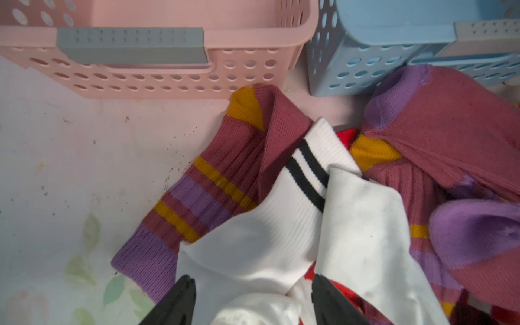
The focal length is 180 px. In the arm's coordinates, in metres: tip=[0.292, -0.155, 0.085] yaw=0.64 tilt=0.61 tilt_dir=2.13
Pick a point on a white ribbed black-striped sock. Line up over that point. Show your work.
White ribbed black-striped sock: at (280, 225)
Going straight down, the gripper lands at: (251, 250)
Gap right in the image ~ 0.024 m
Gap up in the image ~ 0.017 m
Image right, in the arm's axes = (cos(yaw), sin(yaw)) = (cos(0.64), sin(0.64)) = (0.802, 0.597)
Image up, in the arm's axes = (-sin(yaw), cos(yaw)) = (-0.597, 0.802)
Move = gap right * image right + gap up * image up = 0.024 * (0.802, 0.597) + 0.017 * (-0.597, 0.802) = (0.009, 0.028) m
Goal = tip + move = (0.292, -0.155) + (0.009, 0.028) = (0.301, -0.127) m
Distance to move = sqrt(0.009**2 + 0.028**2) = 0.029 m
Lined up already (within 0.02 m)? 0.029 >= 0.02, so no
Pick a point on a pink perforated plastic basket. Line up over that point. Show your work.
Pink perforated plastic basket: at (253, 71)
Going straight down, the gripper lands at: (251, 250)
Gap right in the image ~ 0.001 m
Gap up in the image ~ 0.125 m
Image right, in the arm's axes = (cos(yaw), sin(yaw)) = (cos(0.64), sin(0.64)) = (0.802, 0.597)
Image up, in the arm's axes = (-sin(yaw), cos(yaw)) = (-0.597, 0.802)
Move = gap right * image right + gap up * image up = 0.001 * (0.802, 0.597) + 0.125 * (-0.597, 0.802) = (-0.074, 0.101) m
Goal = tip + move = (0.292, -0.155) + (-0.074, 0.101) = (0.218, -0.054) m
Distance to move = sqrt((-0.074)**2 + 0.101**2) = 0.125 m
Lined up already (within 0.02 m)? 0.125 >= 0.02, so no
